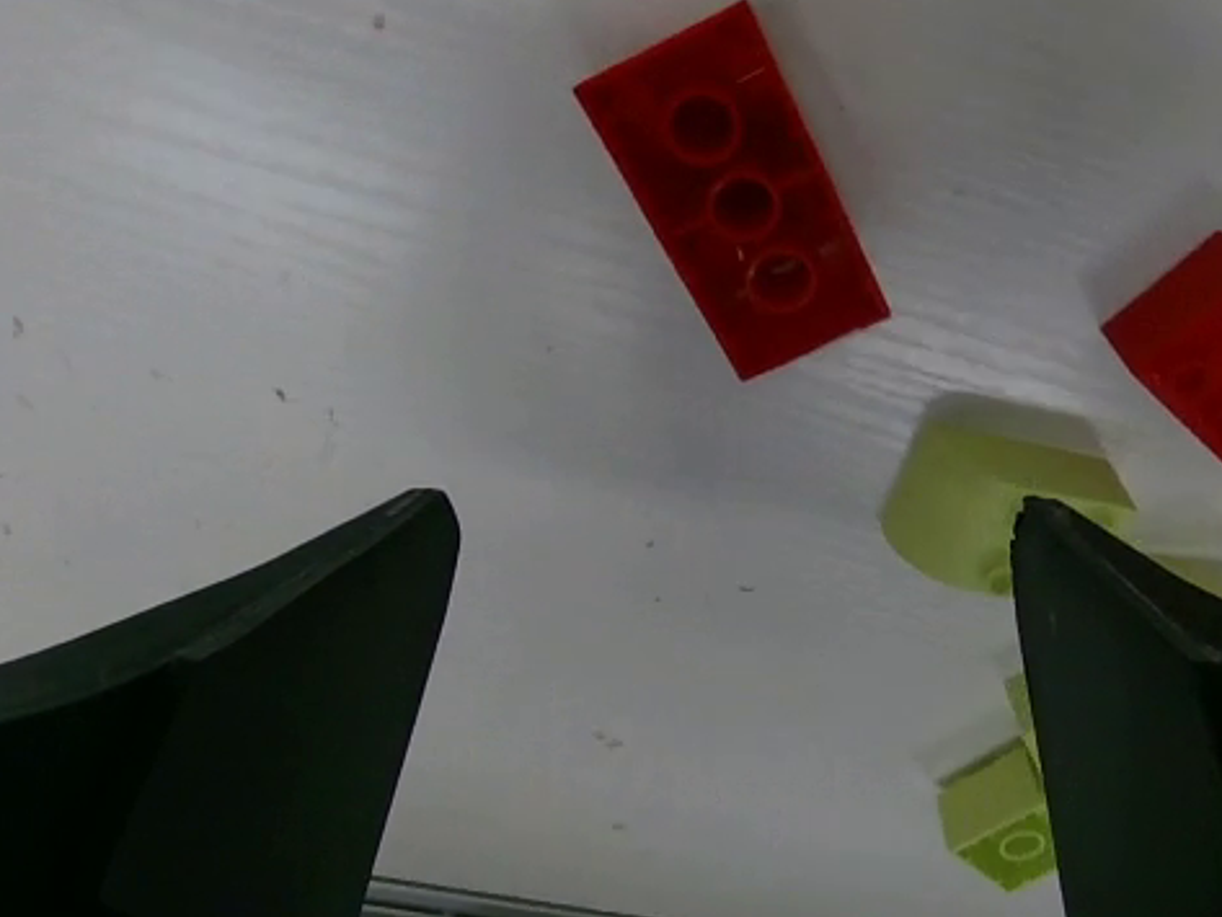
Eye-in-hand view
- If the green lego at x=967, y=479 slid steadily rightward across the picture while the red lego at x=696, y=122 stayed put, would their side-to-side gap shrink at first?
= no
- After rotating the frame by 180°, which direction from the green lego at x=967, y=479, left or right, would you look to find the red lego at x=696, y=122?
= right
